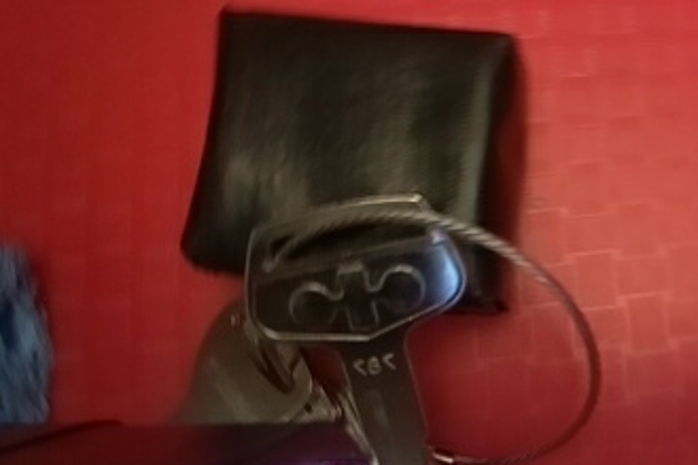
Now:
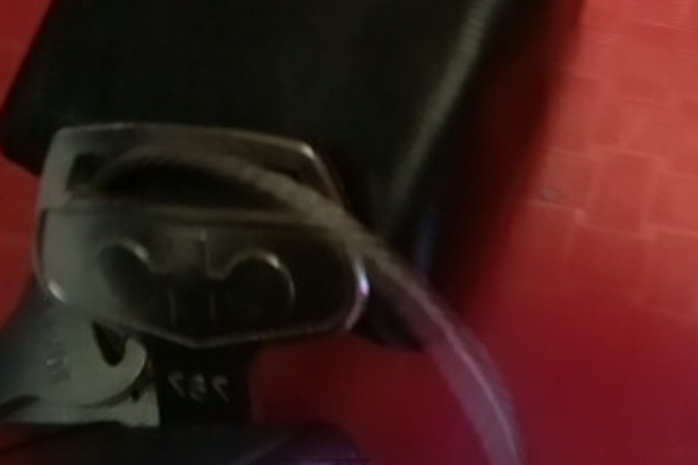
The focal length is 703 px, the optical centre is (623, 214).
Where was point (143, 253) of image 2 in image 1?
[323, 290]
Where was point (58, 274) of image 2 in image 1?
[269, 321]
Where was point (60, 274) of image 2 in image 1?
[271, 320]
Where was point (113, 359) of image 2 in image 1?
[290, 390]
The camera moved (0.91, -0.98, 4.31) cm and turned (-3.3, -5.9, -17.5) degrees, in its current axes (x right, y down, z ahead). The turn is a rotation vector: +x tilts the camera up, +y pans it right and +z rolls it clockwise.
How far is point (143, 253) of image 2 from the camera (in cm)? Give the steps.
Match in image 1: (323, 290)
Lens distortion: too large to triangulate
Estimated depth ≈ 6.0 cm
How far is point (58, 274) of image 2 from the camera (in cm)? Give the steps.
Match in image 1: (269, 321)
Lens distortion: too large to triangulate
Estimated depth ≈ 6.0 cm
